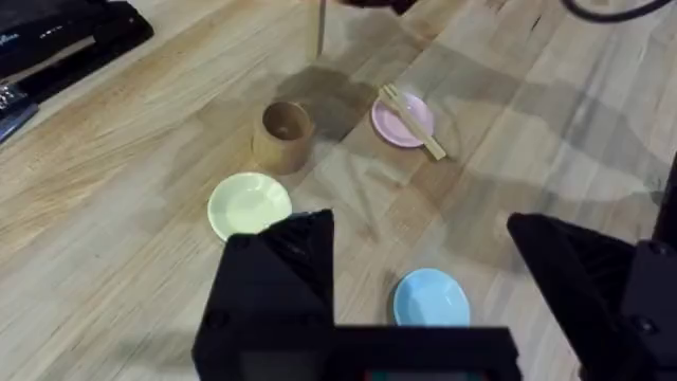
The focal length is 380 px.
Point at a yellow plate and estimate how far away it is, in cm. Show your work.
Pixel: (250, 202)
Edges: (209, 212), (287, 193)
Size in pixels = √((287 − 209)² + (212 − 193)²) = 80 px
Actual size ≈ 7.7 cm
Depth = focal length × actual size / size in pixels = 380 × 7.7 / 80 = 36.6 cm
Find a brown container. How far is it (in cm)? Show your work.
Pixel: (286, 126)
Edges: (276, 172), (289, 102)
Size in pixels = √((289 − 276)² + (172 − 102)²) = 71 px
Actual size ≈ 7.1 cm
Depth = focal length × actual size / size in pixels = 380 × 7.1 / 71 = 38.0 cm
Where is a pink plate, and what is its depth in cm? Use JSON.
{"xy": [388, 125], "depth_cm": 46.2}
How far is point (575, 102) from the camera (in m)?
0.56
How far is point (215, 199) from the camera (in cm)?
37.2
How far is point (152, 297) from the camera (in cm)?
33.4
